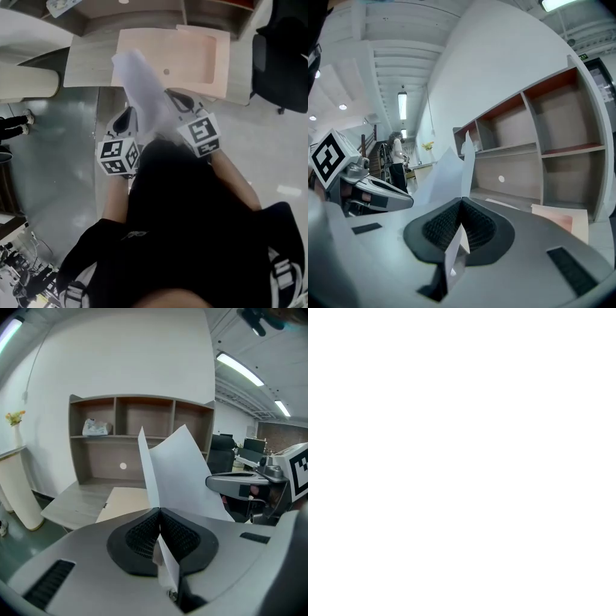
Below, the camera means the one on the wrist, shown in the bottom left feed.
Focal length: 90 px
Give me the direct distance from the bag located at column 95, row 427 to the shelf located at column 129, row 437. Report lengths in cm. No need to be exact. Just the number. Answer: 20
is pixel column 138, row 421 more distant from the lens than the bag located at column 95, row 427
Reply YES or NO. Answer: YES.
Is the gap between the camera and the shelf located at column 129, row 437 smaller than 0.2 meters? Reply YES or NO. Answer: NO.
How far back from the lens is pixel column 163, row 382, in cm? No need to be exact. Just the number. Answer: 49
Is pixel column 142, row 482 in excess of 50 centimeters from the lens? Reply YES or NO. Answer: YES.
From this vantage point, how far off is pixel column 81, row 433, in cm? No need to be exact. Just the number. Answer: 52
